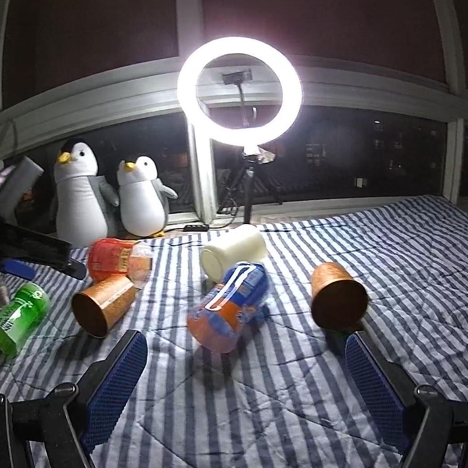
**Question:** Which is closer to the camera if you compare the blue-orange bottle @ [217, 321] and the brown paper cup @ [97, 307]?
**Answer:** The blue-orange bottle.

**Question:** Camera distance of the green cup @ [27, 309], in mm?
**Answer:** Approx. 320 mm.

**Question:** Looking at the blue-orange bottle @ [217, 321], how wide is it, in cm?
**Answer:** Approx. 5.8 cm.

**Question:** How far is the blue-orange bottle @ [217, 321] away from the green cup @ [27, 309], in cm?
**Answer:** Approx. 30.2 cm.

